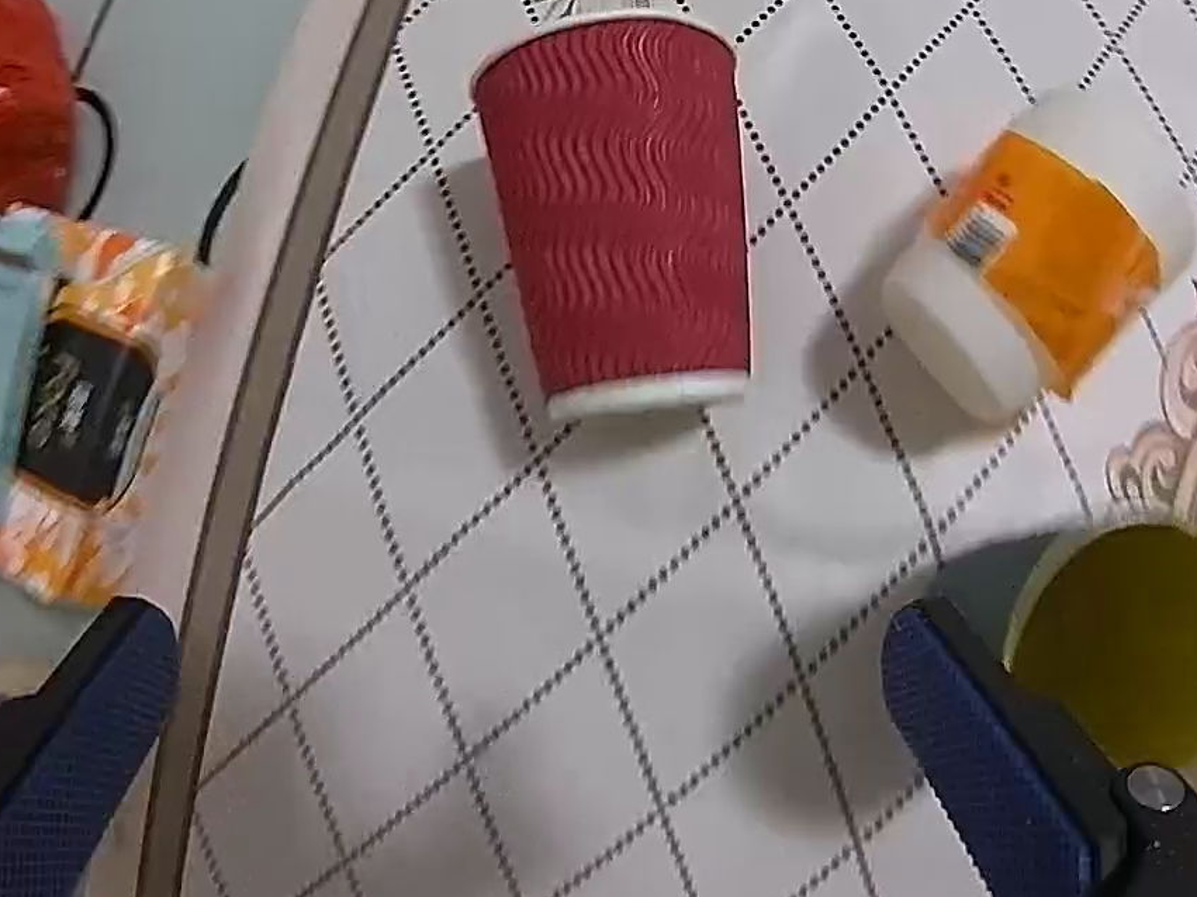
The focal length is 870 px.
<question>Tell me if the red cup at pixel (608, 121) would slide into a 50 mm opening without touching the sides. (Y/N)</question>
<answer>N.</answer>
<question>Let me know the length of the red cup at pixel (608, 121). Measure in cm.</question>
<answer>11.0 cm.</answer>
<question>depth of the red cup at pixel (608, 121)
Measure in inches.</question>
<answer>9.0 in.</answer>
